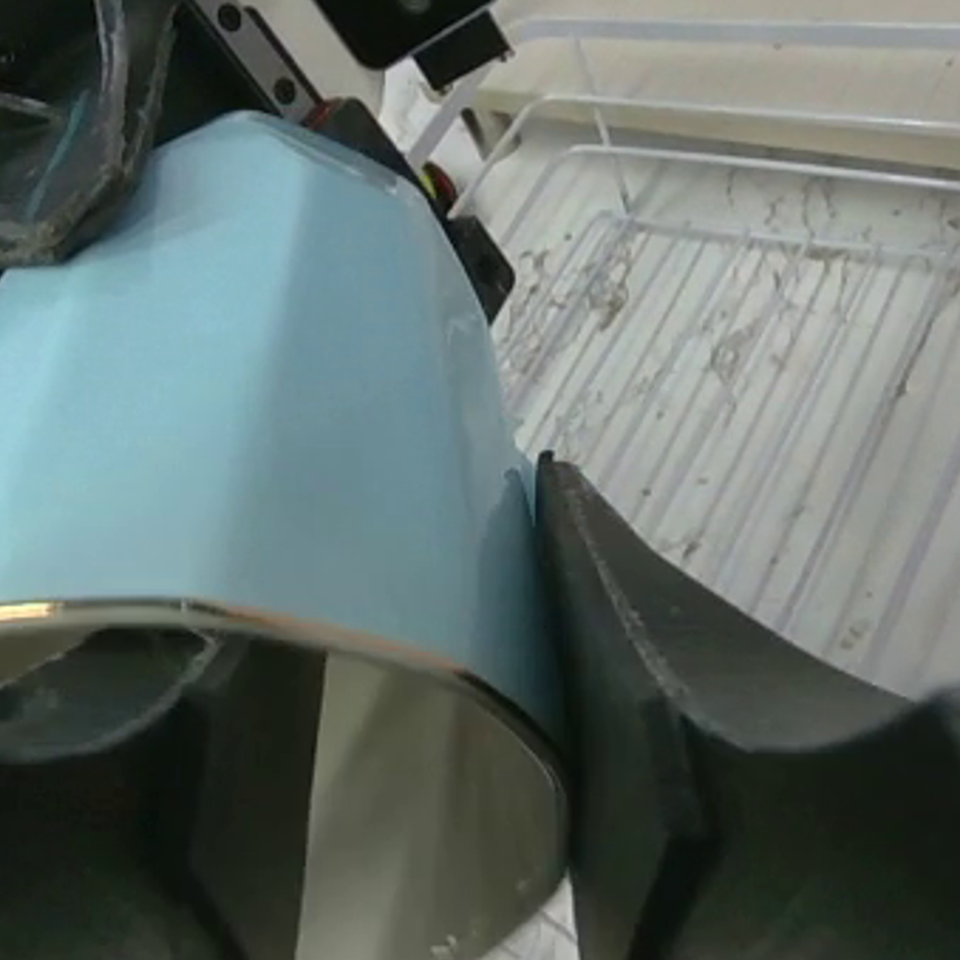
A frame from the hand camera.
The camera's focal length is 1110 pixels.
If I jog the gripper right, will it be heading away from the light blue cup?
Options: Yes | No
Yes

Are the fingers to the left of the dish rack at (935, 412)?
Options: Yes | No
Yes

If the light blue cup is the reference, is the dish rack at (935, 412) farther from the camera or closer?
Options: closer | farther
farther

